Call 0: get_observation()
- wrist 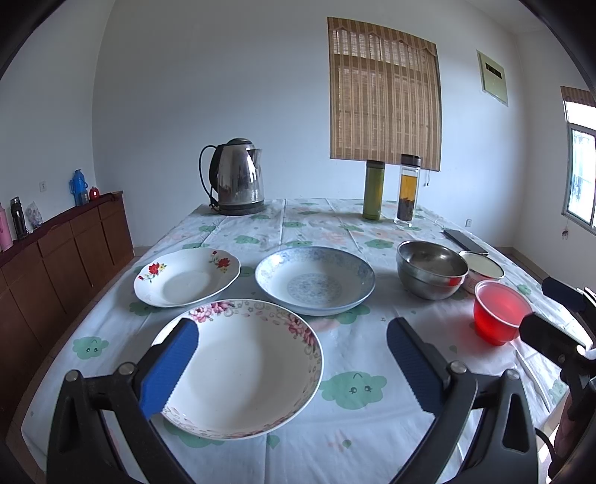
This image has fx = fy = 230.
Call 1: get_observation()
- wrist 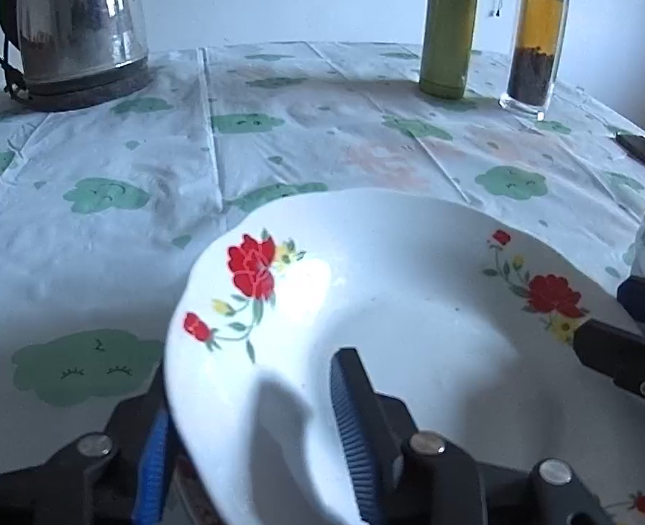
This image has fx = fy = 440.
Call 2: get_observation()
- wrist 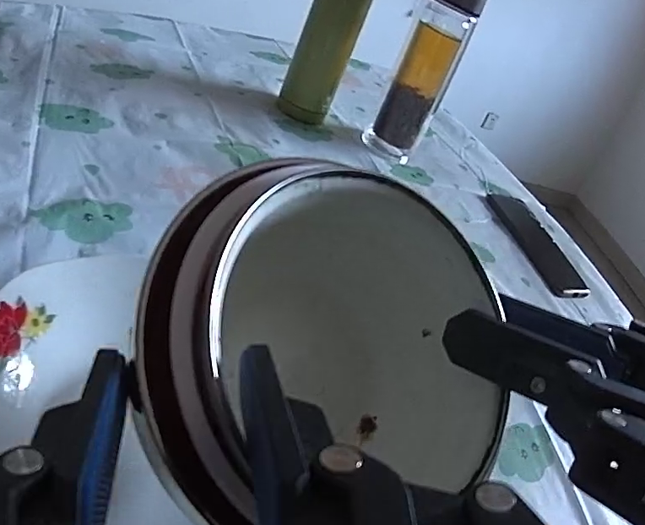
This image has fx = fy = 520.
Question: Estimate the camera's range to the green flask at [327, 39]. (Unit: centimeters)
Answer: 50.5cm

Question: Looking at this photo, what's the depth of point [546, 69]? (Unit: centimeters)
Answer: 249.7cm

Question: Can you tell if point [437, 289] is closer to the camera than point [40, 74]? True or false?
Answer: true

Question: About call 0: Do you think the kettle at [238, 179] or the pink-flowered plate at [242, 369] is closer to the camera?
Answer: the pink-flowered plate

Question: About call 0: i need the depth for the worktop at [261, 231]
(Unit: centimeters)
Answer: 57.5cm

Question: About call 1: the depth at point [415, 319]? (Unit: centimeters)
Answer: 17.2cm

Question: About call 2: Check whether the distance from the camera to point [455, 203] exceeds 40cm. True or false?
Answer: true

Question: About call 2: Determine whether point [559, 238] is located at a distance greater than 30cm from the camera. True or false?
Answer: true

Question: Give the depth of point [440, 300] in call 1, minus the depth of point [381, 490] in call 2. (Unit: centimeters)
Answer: 10.3cm

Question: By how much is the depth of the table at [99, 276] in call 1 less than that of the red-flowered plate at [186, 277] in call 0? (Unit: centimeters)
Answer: 15.1cm

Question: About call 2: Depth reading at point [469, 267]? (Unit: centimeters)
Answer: 17.5cm

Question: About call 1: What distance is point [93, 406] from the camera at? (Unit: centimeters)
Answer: 15.3cm

